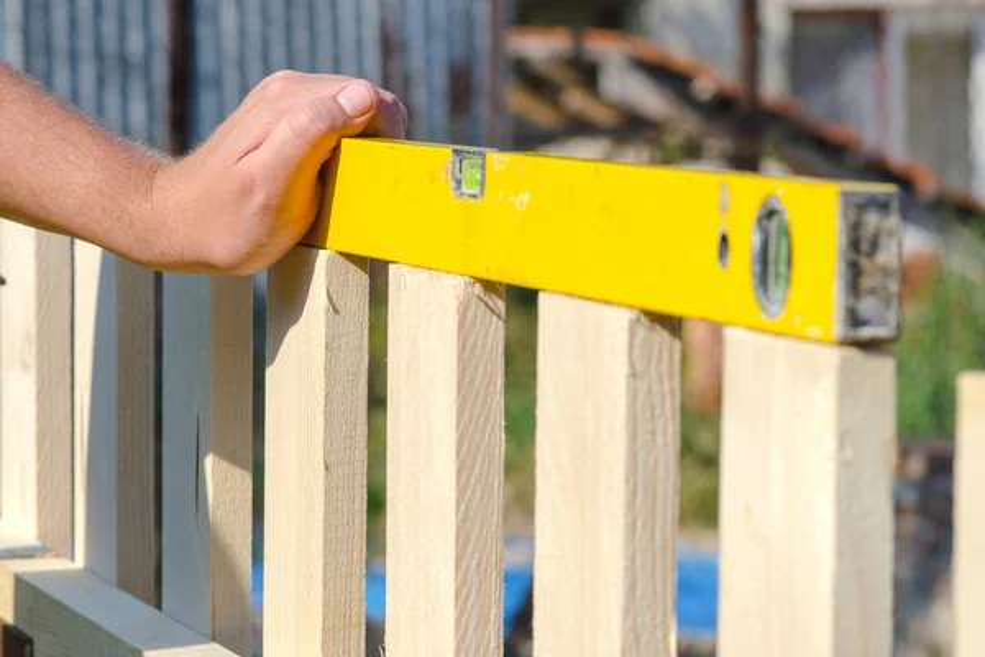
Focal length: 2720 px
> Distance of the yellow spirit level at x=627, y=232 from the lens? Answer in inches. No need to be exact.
Maybe 41 in.
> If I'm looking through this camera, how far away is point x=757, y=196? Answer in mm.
988 mm from the camera.
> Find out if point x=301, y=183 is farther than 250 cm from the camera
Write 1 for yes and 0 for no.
0
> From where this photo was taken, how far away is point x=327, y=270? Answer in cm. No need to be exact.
I'd say 125 cm.
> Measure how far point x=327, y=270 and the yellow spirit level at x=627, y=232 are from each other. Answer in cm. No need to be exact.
Best guess: 24 cm.
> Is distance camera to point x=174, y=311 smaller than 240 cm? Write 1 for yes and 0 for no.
1
